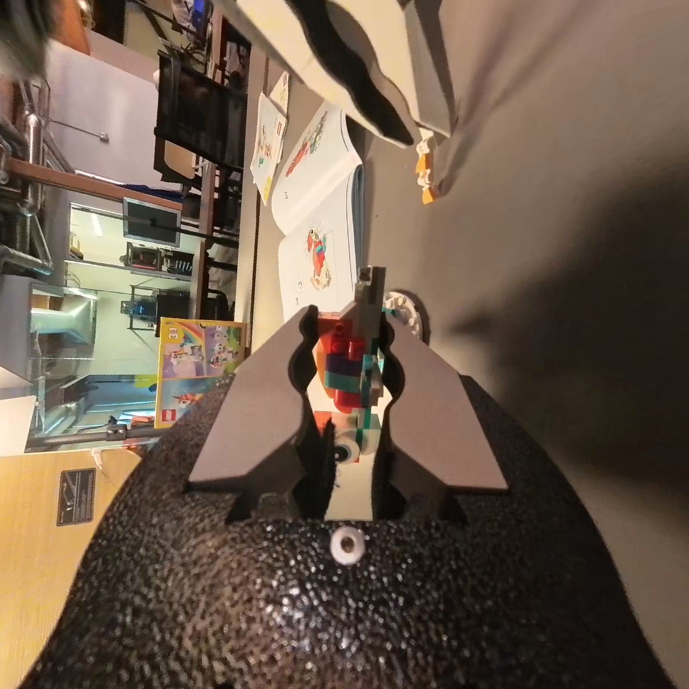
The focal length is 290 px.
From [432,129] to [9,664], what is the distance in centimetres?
70.3

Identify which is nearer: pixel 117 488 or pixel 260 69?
pixel 117 488

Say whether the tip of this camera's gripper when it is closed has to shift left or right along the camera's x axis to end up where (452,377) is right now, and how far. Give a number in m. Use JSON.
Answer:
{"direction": "right", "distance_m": 0.035}

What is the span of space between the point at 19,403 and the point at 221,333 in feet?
1.44

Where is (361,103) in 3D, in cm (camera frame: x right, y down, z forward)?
(0.8, -12.2, 14.7)

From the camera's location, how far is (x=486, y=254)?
0.14 metres

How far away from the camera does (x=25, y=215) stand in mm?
3957

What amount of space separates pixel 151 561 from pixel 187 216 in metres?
5.43

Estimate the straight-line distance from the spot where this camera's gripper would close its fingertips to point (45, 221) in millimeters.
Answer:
6574

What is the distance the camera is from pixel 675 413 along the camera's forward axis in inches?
3.46

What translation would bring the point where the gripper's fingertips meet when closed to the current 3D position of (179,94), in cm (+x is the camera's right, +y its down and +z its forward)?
(-94.4, -141.1, 149.9)

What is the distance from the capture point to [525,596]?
44 millimetres

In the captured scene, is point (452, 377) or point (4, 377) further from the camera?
point (4, 377)

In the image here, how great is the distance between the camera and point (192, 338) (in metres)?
0.52

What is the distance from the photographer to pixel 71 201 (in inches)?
185.81

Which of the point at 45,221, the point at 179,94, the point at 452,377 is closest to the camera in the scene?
the point at 452,377

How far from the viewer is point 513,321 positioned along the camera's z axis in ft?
0.43

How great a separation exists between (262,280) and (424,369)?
17.34 inches

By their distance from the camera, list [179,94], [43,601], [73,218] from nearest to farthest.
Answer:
[43,601]
[179,94]
[73,218]

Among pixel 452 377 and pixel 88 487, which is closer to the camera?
pixel 452 377

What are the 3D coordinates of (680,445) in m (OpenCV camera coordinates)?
(0.101, 0.030, 0.087)

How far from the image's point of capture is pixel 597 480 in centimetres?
10.3

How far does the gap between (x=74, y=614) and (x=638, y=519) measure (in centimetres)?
14.6

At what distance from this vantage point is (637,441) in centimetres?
9.5

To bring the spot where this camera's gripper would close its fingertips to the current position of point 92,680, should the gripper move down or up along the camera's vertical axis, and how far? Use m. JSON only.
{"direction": "down", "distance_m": 0.058}

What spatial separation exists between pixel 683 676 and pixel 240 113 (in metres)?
2.53

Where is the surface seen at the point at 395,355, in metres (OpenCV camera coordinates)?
(0.018, 0.004, 0.102)
